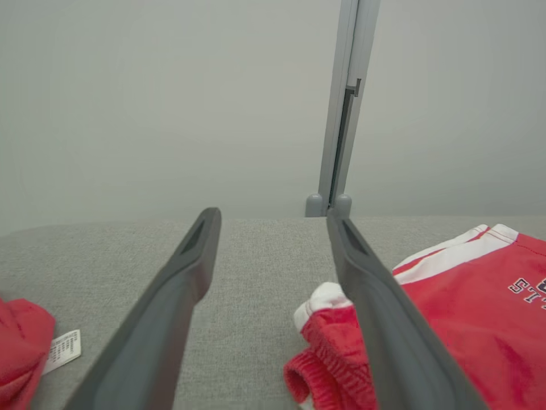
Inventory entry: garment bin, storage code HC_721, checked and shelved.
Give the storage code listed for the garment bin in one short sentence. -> The storage code is HC_721.
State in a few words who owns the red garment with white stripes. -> Can't tell from the photo.
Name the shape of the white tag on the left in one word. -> Rectangular
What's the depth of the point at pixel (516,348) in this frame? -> 0.139m
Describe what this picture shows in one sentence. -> Two dark gripper fingers reach over a grey fabric surface with a red and white garment on the right, some red fabric with a white tag on the left, and a pale wall or panel behind.
